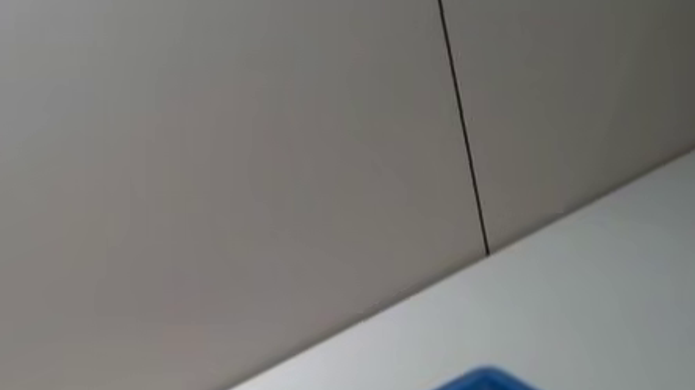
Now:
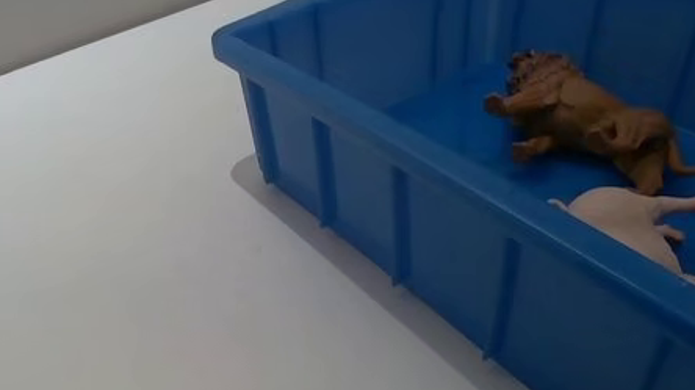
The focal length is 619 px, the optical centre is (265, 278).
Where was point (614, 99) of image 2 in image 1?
out of view
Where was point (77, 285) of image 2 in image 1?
out of view
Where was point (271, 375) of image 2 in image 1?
out of view
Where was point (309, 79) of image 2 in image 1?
out of view
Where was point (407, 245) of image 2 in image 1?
out of view
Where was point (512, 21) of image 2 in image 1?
out of view
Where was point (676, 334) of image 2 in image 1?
out of view
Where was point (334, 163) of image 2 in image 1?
out of view
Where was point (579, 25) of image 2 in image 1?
out of view
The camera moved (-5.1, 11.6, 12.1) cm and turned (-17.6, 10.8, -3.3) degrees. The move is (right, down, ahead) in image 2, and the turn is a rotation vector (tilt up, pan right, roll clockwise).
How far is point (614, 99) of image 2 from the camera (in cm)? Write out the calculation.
Same point in image 1: out of view, so can't triangulate
Depth: about 25.4 cm
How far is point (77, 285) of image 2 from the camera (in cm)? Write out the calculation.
Same point in image 1: out of view, so can't triangulate
Depth: about 26.1 cm
